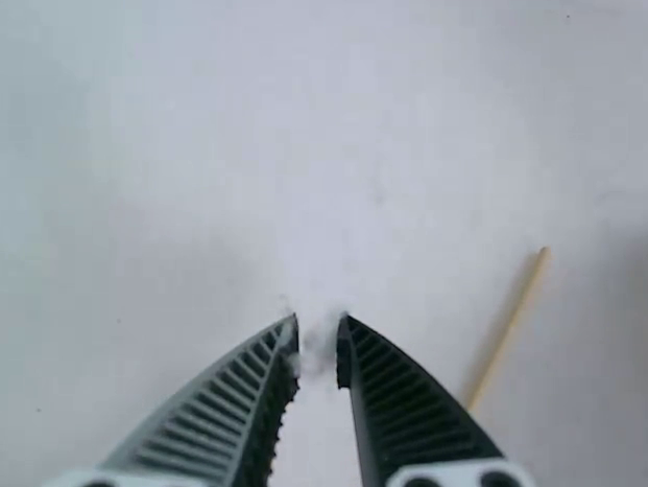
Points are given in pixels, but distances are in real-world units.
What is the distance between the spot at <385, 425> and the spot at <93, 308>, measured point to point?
128 mm
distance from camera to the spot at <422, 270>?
183 mm
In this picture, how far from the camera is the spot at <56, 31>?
191 mm
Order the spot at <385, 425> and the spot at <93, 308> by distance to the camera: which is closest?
The spot at <385, 425>
